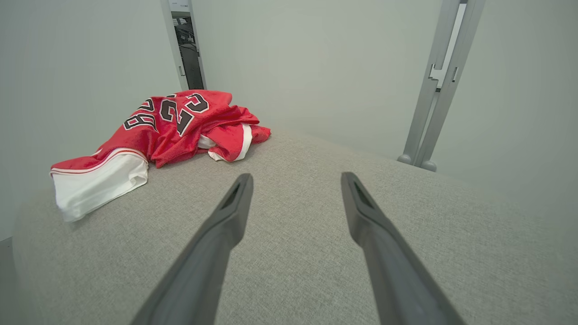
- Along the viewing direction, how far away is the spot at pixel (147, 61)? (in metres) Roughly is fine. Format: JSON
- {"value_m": 0.74}
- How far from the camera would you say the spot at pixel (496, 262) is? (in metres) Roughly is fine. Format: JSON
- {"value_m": 0.22}
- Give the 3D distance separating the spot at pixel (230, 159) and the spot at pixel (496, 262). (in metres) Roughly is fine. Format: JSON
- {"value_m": 0.36}
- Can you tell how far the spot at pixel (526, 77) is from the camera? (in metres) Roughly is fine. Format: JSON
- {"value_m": 0.46}
